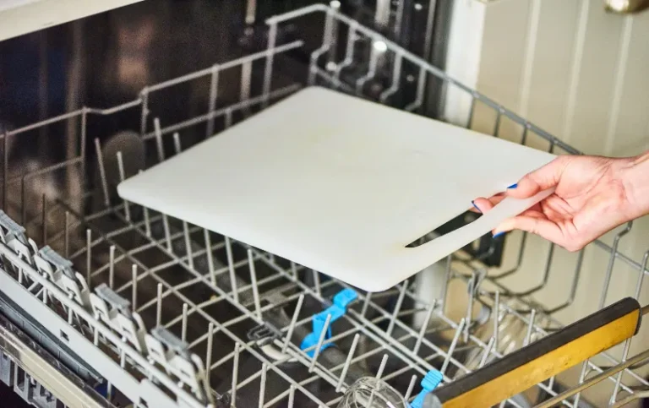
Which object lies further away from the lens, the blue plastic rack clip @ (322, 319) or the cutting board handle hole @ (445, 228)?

cutting board handle hole

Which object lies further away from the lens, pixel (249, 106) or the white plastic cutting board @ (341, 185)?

pixel (249, 106)

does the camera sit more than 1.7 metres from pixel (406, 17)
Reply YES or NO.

NO.

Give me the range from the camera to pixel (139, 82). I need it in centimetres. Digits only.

121.9

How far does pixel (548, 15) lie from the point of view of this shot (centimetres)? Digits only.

127.5

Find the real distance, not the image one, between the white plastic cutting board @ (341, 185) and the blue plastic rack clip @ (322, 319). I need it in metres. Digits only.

0.123

